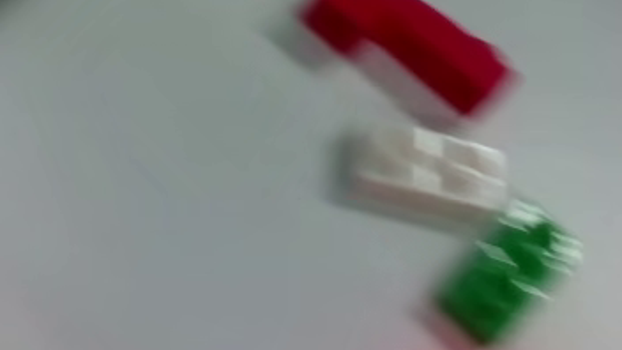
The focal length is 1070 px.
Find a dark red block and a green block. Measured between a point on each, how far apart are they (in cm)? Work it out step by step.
Dark red block: pixel (407, 43), depth ~ 25.4 cm
Green block: pixel (504, 274), depth ~ 23.3 cm
Difference across the image ~ 5.3 cm
Depth difference = 25.4 - 23.3 = 2.1 cm
Straight-line distance = sqrt(difference across the image**2 + depth difference**2) = sqrt(5.3**2 + 2.1**2) = 5.7 cm
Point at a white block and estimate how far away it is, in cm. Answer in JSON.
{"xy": [423, 170], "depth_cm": 23.8}
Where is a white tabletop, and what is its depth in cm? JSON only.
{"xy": [32, 304], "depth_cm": 21.9}
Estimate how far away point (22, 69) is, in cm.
24.1
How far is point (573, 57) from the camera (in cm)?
27.4
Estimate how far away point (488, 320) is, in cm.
22.8
